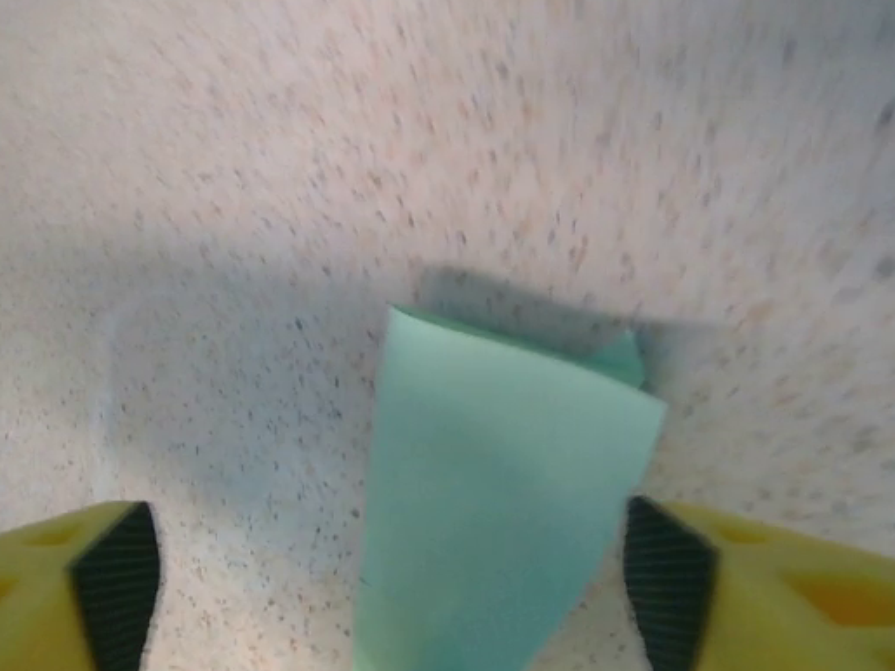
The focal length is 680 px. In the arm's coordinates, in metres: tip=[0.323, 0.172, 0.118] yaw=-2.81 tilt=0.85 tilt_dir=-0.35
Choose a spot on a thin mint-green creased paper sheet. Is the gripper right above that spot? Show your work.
Thin mint-green creased paper sheet: at (510, 454)
Going straight down, the gripper lands at: (670, 428)
Offset right in the image ≈ -0.043 m
Offset up in the image ≈ -0.012 m
Image right, in the arm's axes = (cos(yaw), sin(yaw)) = (cos(-2.81), sin(-2.81)) = (-0.946, -0.326)
Image up, in the arm's axes = (-sin(yaw), cos(yaw)) = (0.326, -0.946)
Move = offset right × image right + offset up × image up = -0.043 × (-0.946, -0.326) + (-0.012) × (0.326, -0.946) = (0.037, 0.025) m
New position = tip + move = (0.323, 0.172) + (0.037, 0.025) = (0.360, 0.197) m
Length of the move = √(0.037² + 0.025²) = 0.045 m
Lined up (within 0.02 m)? 0.045 ≥ 0.02, so no
